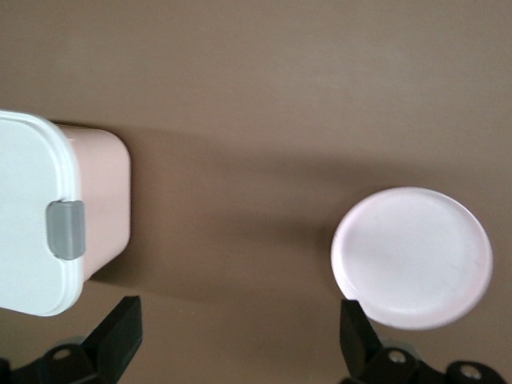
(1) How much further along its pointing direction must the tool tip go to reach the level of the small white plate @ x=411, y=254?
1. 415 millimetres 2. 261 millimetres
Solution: 2
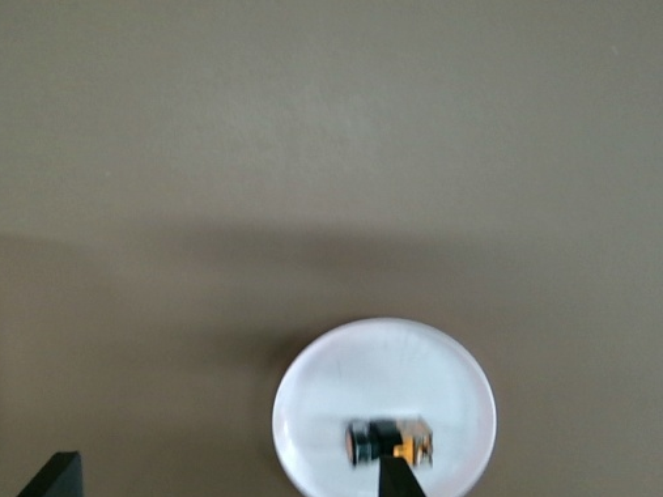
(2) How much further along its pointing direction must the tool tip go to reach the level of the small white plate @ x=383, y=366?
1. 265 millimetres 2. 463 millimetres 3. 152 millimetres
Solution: 1
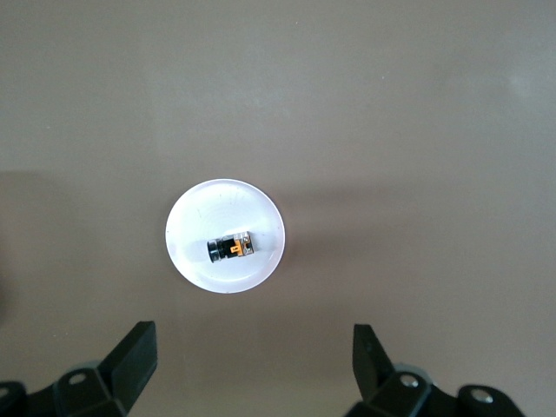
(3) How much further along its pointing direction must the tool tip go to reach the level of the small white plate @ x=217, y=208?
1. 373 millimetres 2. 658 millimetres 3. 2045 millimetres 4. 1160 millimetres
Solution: 1
